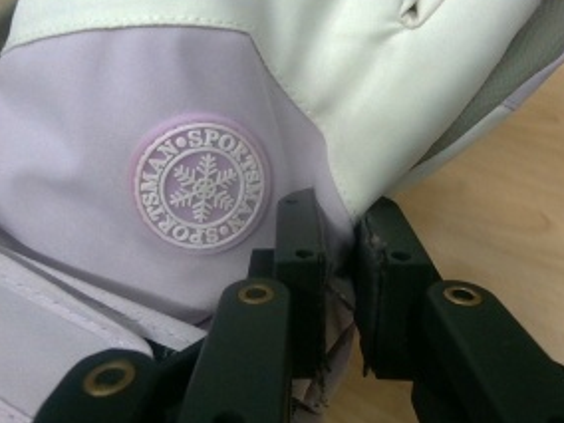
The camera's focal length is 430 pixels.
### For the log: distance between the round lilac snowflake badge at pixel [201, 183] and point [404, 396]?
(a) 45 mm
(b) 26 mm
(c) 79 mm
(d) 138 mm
d

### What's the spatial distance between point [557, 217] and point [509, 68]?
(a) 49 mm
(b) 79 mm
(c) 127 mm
c

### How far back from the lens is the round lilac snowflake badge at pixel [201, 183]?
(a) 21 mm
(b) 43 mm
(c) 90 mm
c

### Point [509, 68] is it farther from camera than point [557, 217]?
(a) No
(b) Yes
a

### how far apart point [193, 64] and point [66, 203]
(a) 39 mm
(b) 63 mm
a

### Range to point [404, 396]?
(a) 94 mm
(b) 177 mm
b

